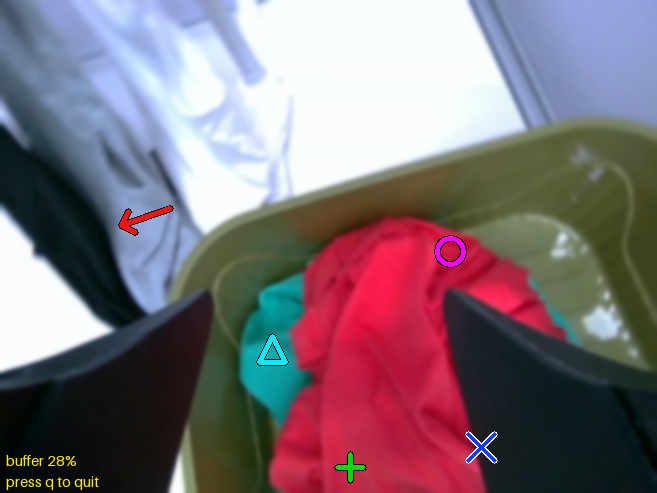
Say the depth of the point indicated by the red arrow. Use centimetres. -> 42.3
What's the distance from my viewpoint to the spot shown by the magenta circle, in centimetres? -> 33.1
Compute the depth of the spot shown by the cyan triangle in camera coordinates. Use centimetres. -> 33.9
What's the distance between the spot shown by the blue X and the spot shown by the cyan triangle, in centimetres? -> 24.5
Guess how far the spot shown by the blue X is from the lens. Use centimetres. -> 11.4
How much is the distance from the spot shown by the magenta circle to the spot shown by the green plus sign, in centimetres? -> 18.1
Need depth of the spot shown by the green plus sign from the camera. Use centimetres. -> 27.0
